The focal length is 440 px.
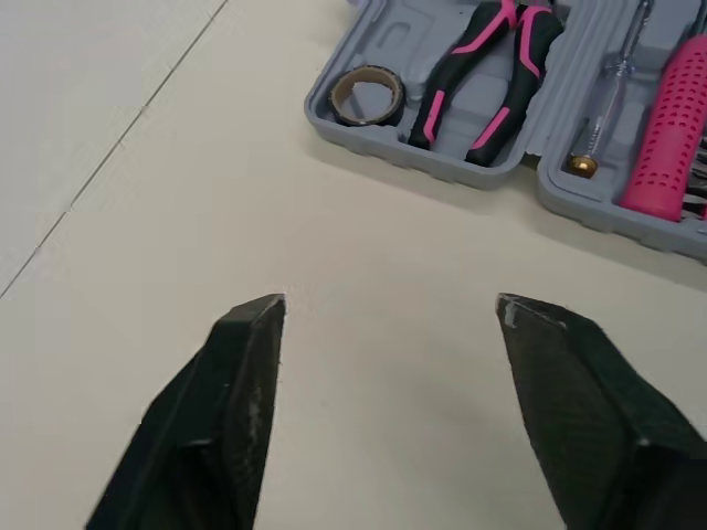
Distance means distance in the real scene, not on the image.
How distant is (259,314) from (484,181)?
0.522 feet

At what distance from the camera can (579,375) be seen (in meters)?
0.068

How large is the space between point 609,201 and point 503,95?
0.081 metres

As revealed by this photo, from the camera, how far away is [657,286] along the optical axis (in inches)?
7.60

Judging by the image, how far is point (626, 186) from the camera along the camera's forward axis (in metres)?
0.196

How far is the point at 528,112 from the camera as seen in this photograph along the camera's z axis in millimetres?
212

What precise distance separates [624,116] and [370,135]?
0.411 feet

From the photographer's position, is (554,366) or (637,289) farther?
(637,289)

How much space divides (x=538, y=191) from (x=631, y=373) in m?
0.152

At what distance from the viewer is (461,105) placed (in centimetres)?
23.2

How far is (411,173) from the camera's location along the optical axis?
0.235 metres

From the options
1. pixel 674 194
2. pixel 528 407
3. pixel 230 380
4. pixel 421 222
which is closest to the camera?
pixel 230 380

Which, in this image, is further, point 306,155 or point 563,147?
point 306,155

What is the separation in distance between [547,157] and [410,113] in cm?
7.7

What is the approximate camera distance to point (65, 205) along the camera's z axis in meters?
0.290

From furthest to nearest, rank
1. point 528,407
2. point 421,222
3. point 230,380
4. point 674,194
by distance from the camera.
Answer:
point 421,222 > point 674,194 > point 528,407 > point 230,380

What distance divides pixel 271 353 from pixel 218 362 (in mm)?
18

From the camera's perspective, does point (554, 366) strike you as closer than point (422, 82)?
Yes

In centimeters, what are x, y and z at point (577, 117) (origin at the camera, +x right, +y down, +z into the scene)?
(10.6, -7.1, 20.8)

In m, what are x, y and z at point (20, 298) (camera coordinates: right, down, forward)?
(-0.212, 0.021, 0.271)

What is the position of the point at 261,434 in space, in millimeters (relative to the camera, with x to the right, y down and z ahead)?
(-16, 29, 75)

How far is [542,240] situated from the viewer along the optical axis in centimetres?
21.1

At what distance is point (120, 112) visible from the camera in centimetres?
31.2
